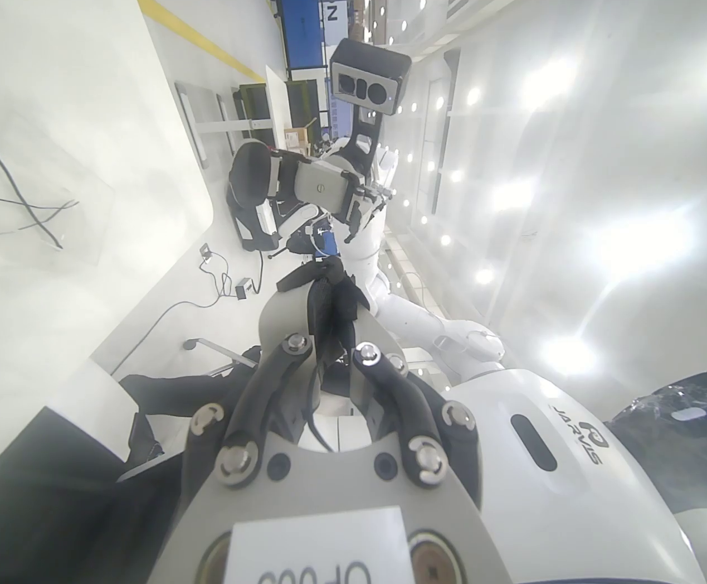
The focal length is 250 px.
Input: What's the additional depth of the surface at [303, 18] compared with the surface at [115, 175]? Round it. Answer in a sentence.
Output: Subtracting the depth of the surface at [115, 175] from that of the surface at [303, 18] gives 3.8 m.
Input: From the camera, how far is the surface at [419, 284]? Round it. Answer in a sentence.
Output: From the look of it, the surface at [419, 284] is 6.2 m from the camera.
Input: Distance of the surface at [135, 254] from camera < 0.2 m? Return a boolean.
Output: False
Input: I'd like the distance from the camera to the surface at [139, 47]. Round it. Answer in a sentence.
Output: In this image, the depth of the surface at [139, 47] is roughly 0.4 m.
